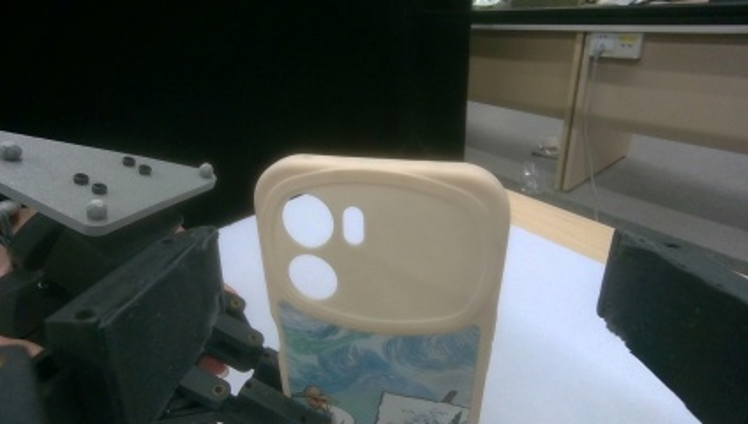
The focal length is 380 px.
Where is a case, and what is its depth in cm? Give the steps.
Pixel: (383, 283)
Opposite edges: (269, 289), (498, 289)
Span in the image = 498 - 269 = 229 px
Real span: about 7.6 cm
Depth = focal length * real span / span in the image = 380 * 7.6 / 229 = 12.6 cm
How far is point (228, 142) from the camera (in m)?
0.933
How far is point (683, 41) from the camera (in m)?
1.204
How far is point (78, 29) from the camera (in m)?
0.636
